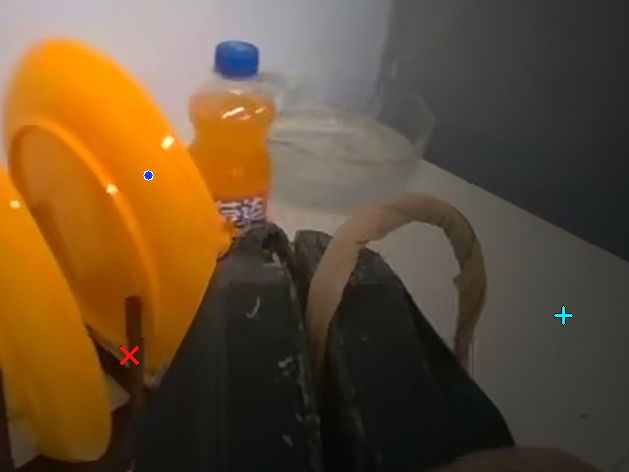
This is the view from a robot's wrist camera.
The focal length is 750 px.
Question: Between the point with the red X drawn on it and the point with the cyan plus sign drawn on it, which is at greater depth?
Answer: I'd go with the point with the cyan plus sign drawn on it.

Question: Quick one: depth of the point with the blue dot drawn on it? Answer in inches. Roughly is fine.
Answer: Looks like 11 in.

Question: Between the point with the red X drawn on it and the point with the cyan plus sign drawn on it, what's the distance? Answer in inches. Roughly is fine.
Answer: Best guess: 12 in.

